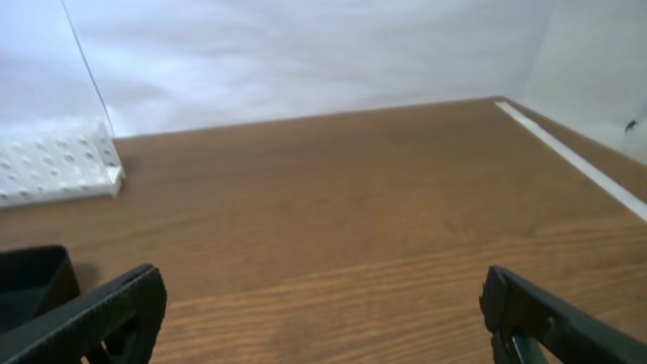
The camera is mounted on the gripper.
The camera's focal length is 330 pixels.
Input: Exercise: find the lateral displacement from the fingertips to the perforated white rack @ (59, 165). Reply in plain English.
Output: Seen from the wrist camera, the perforated white rack @ (59, 165) is offset from the fingertips by 12.7 in left.
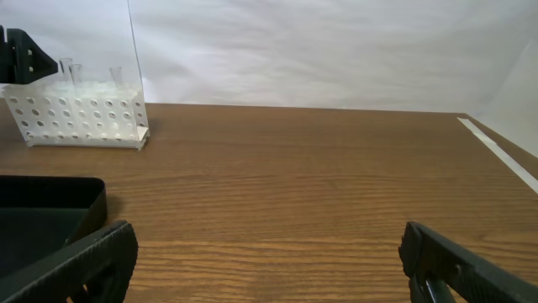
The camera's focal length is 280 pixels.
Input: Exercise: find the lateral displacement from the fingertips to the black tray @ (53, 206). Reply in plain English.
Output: Seen from the wrist camera, the black tray @ (53, 206) is offset from the fingertips by 10.3 in left.
